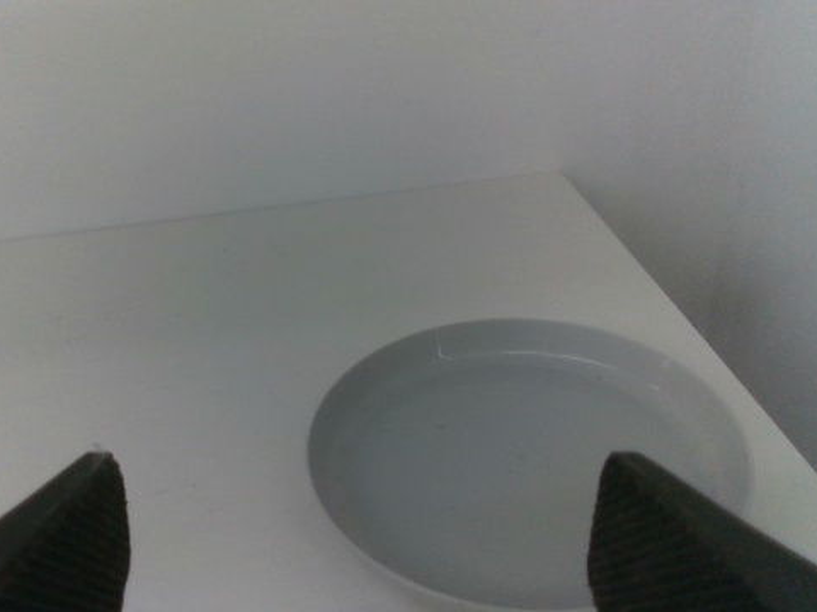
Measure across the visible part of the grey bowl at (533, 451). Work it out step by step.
Actual size ≈ 18.8 cm
Edges: (308, 464), (751, 464)
Apparent size = 751 − 308 = 443 px
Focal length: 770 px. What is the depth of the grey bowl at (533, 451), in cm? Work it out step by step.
Distance = focal length × actual size / apparent size = 770 × 18.8 / 443 = 32.7 cm
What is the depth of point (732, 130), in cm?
62.1
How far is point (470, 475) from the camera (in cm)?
34.9
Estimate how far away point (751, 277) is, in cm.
61.0
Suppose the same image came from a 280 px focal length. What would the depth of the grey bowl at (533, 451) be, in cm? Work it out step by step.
Distance = focal length × actual size / apparent size = 280 × 18.8 / 443 = 11.9 cm
